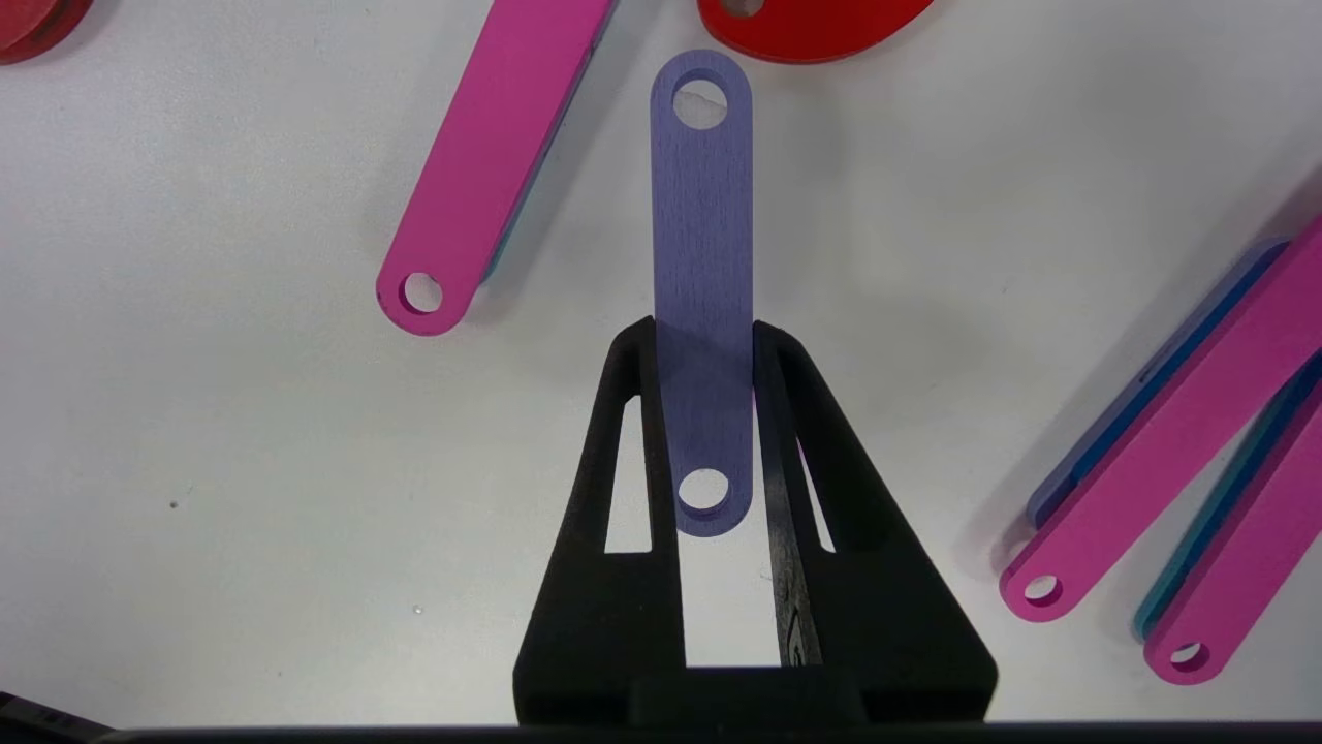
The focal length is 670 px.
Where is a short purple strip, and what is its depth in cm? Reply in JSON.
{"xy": [702, 238], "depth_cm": 12.0}
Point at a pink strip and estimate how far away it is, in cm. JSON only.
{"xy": [485, 166], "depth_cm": 13.9}
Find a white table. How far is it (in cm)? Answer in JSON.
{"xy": [208, 496], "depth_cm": 17.6}
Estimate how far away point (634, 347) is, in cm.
11.9
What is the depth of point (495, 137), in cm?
13.8
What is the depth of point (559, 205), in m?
0.153
